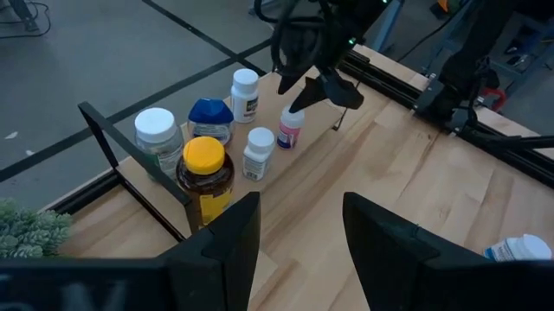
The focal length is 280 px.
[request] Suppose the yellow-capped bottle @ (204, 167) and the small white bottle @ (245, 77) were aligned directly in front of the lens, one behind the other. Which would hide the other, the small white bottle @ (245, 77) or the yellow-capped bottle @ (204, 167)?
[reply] the yellow-capped bottle
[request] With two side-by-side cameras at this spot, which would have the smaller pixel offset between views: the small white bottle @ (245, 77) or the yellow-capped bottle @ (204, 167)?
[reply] the small white bottle
